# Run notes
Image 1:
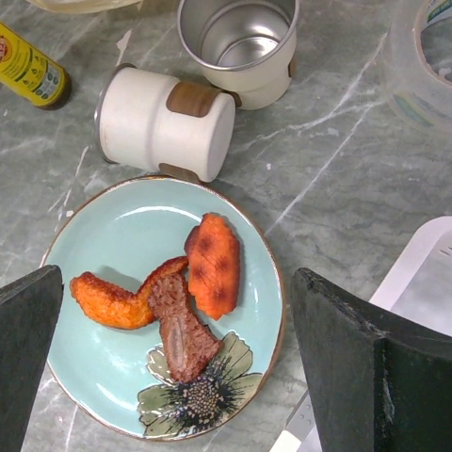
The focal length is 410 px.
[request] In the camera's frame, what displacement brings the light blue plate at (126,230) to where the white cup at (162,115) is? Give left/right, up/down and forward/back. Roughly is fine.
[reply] 3 cm to the right, 8 cm up, 6 cm back.
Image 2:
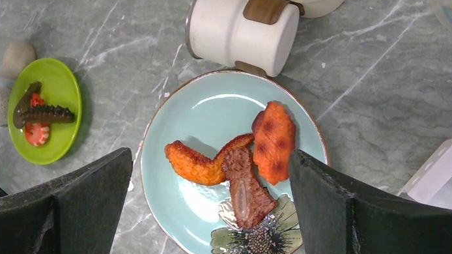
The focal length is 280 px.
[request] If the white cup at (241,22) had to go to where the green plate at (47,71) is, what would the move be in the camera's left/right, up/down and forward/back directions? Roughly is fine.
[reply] 27 cm to the left, 1 cm down, 17 cm forward.
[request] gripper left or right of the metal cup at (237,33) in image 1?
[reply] Left.
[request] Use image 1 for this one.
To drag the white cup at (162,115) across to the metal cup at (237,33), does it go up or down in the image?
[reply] Up.
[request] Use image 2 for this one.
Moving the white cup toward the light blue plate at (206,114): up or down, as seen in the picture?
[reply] Down.
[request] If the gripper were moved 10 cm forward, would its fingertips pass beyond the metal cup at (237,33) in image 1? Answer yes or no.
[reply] No.
